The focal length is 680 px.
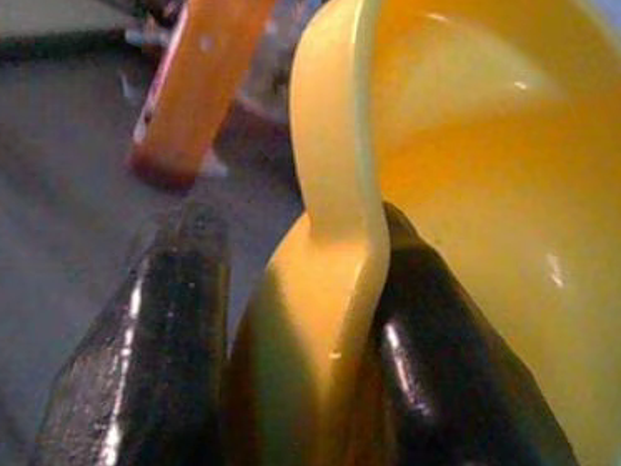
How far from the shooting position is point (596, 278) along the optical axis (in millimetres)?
152

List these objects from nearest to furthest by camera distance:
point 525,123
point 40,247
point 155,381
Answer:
point 155,381
point 525,123
point 40,247

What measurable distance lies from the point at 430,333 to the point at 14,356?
0.19 meters

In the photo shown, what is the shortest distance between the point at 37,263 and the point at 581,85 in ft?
0.68

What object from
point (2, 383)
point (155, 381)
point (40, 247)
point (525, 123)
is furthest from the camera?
point (40, 247)

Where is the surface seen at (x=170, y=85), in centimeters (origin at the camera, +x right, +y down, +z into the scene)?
(-7.9, -8.3, 37.2)

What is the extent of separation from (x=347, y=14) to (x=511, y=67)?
6.5cm

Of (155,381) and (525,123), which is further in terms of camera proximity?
(525,123)

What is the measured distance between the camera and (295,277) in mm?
75

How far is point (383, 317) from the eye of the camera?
2.69 inches

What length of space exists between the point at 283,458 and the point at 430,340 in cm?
2.0

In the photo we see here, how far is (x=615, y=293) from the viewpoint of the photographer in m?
0.15

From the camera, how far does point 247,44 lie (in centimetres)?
36.9

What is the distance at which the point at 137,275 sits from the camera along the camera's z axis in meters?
0.07

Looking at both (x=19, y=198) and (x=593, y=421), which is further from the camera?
(x=19, y=198)

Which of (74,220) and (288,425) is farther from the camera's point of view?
(74,220)

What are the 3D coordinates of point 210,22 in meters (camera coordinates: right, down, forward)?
(-0.055, -0.116, 0.363)

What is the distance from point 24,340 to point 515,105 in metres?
0.17

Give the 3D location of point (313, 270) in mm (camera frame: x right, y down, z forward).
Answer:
(0, 4, 73)

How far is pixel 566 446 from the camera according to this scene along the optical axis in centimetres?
6.4

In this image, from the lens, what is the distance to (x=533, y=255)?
5.93 inches

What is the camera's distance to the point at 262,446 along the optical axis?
0.236ft

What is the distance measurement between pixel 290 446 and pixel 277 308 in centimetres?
1.5
